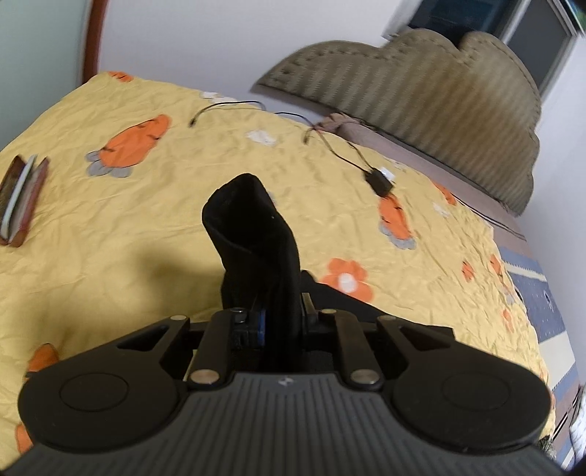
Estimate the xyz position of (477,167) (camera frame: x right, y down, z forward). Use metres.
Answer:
(1.137, -0.379, 1.295)

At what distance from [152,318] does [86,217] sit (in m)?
0.175

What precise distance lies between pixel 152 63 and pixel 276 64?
513 mm

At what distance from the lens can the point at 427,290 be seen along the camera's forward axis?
1.615ft

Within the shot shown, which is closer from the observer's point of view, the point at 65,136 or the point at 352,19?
the point at 65,136

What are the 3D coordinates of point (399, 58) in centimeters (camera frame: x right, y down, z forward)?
(46.4, -70.3, 87.6)

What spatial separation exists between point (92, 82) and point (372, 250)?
0.813 metres

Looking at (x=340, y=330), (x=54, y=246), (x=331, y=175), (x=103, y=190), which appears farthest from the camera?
(x=331, y=175)

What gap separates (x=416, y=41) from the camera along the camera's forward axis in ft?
2.672

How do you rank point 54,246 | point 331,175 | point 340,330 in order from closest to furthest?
point 340,330, point 54,246, point 331,175

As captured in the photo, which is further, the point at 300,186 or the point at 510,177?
the point at 510,177

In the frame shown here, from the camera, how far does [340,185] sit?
60.7 centimetres

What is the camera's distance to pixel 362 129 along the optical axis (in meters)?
1.071

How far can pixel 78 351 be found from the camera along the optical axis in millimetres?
205

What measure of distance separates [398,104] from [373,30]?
35.3 centimetres

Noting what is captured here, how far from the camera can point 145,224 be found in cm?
34.6

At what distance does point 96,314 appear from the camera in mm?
241

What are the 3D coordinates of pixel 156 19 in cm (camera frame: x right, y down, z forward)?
(-49.8, -82.3, 72.7)

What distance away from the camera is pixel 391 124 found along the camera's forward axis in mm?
1113

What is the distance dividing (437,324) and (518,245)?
4.142 ft

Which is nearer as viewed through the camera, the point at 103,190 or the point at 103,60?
the point at 103,190

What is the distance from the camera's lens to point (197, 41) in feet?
2.718

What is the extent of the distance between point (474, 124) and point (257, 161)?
4.053 ft
